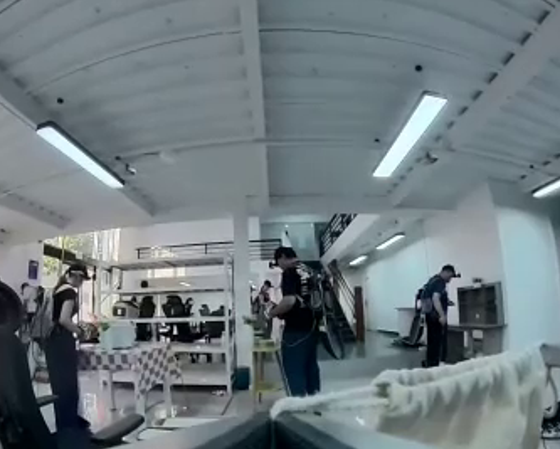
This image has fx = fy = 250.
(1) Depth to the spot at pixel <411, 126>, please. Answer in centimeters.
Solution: 201.2 centimeters from the camera.
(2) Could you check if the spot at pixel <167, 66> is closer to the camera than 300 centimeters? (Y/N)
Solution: Y
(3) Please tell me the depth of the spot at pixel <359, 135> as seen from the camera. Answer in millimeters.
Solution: Depth: 2779 millimeters.
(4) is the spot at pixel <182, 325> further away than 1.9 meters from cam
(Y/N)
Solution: Y
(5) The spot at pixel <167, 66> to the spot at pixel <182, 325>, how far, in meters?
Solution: Somewhere around 3.551 meters.
